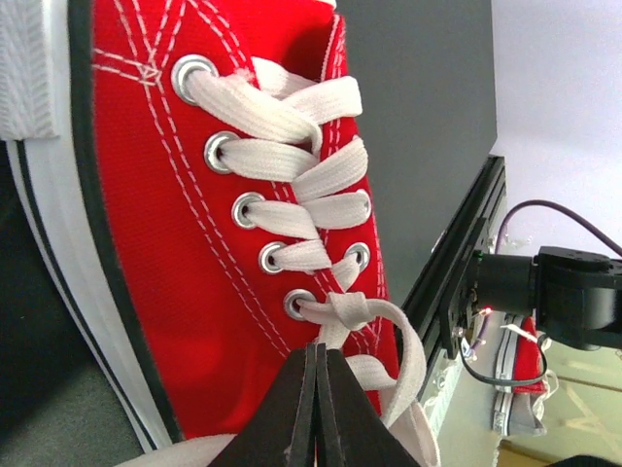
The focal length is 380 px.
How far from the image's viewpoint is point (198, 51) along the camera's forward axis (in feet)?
0.253

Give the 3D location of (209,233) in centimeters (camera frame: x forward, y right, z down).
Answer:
(9.1, -2.4, -0.1)

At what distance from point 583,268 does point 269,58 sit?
1.184ft

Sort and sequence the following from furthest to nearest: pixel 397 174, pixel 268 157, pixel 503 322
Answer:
pixel 503 322 → pixel 397 174 → pixel 268 157

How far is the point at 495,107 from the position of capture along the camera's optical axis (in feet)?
1.805

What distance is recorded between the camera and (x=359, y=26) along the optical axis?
8.21 inches

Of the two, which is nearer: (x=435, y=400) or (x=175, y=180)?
(x=175, y=180)

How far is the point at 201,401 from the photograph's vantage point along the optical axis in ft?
0.305

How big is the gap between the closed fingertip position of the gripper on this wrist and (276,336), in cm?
1.8

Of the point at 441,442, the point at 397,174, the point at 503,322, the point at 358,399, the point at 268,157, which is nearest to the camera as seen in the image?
the point at 358,399

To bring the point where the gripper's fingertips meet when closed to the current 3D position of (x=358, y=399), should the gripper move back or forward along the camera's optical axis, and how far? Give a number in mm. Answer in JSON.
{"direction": "back", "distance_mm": 31}

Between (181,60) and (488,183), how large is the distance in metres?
0.544

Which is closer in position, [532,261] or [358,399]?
[358,399]

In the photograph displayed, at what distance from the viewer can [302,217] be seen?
4.02 inches

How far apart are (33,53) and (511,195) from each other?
0.716m

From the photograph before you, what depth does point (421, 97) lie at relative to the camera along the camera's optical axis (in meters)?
0.292

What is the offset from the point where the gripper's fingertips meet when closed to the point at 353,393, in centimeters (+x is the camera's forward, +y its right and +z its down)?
(-2.8, 0.7, -0.5)

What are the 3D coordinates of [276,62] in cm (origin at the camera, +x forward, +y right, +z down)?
(9.6, -0.9, -4.4)

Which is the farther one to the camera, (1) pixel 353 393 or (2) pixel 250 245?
(2) pixel 250 245

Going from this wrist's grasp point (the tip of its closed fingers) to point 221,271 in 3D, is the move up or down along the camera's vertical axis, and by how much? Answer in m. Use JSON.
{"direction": "up", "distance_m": 0.024}

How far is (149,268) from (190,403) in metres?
0.035

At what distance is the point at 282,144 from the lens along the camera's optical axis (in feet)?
0.305

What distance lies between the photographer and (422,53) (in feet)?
0.951

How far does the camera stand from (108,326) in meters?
0.082

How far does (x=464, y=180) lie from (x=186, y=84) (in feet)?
1.269

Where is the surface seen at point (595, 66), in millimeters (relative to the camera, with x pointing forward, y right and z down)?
(502, 377, -226)
